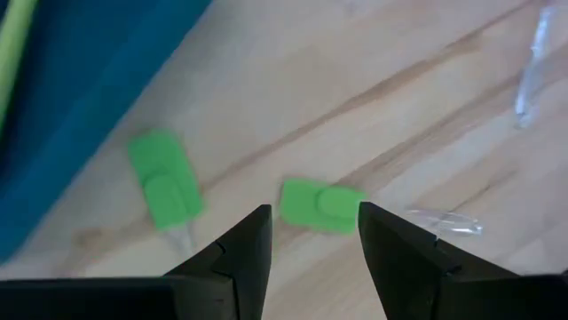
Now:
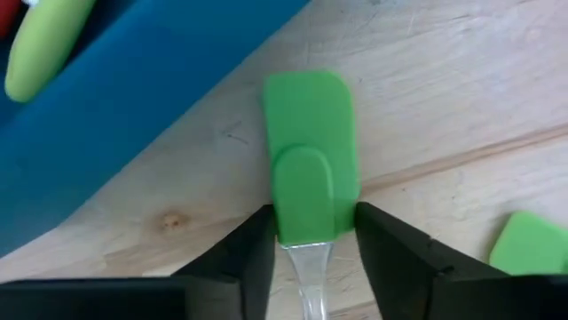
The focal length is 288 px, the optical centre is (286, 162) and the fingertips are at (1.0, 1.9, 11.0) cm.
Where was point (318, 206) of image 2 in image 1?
[173, 206]
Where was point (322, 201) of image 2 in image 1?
[175, 203]
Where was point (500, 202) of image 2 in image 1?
[280, 174]
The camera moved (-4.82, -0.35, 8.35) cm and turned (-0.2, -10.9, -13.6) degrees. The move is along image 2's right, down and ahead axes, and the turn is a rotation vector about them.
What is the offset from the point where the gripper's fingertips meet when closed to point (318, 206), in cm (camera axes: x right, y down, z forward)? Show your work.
Match in image 1: (173, 206)
Lens distortion: small
With the camera's turn undone = (173, 206) rotated by (0.2, 10.9, 13.6) degrees = (226, 183)
Parallax in x = 226 − 318 = -92 px
Pixels from centre = 226 − 286 = -60 px
Depth = (focal length × move right − pixels from centre × move ahead) ÷ parallax = (288 × (-4.82) − (-60) × 8.35) ÷ (-92) = (-1388.16 − (-501)) ÷ (-92) = -887.16 ÷ (-92) = 9.6 cm
Right of the camera = (x − centre x) × depth ÷ focal length = (318 − 286) × 9.6 ÷ 288 = 1.1 cm
Down from the camera = (y − centre y) × depth ÷ focal length = (206 − 162) × 9.6 ÷ 288 = 1.5 cm
From the fingertips = (right, down, depth) − fingertips = (1.1, 1.5, 9.6) − (1.0, 1.9, 11.0) = (0.1, -0.4, -1.4) cm
Would closing now pinch that exact spot? yes
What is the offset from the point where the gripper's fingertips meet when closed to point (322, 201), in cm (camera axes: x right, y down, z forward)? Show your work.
Match in image 1: (175, 203)
Lens distortion: small
With the camera's turn undone = (175, 203) rotated by (0.2, 10.9, 13.6) degrees = (228, 180)
Parallax in x = 228 − 322 = -94 px
Pixels from centre = 228 − 286 = -58 px
Depth = (focal length × move right − pixels from centre × move ahead) ÷ parallax = (288 × (-4.82) − (-58) × 8.35) ÷ (-94) = (-1388.16 − (-484.3)) ÷ (-94) = -903.86 ÷ (-94) = 9.6 cm
Right of the camera = (x − centre x) × depth ÷ focal length = (322 − 286) × 9.6 ÷ 288 = 1.2 cm
Down from the camera = (y − centre y) × depth ÷ focal length = (201 − 162) × 9.6 ÷ 288 = 1.3 cm
From the fingertips = (right, down, depth) − fingertips = (1.2, 1.3, 9.6) − (1.0, 1.9, 11.0) = (0.2, -0.6, -1.4) cm
Would closing now pinch that exact spot? maybe
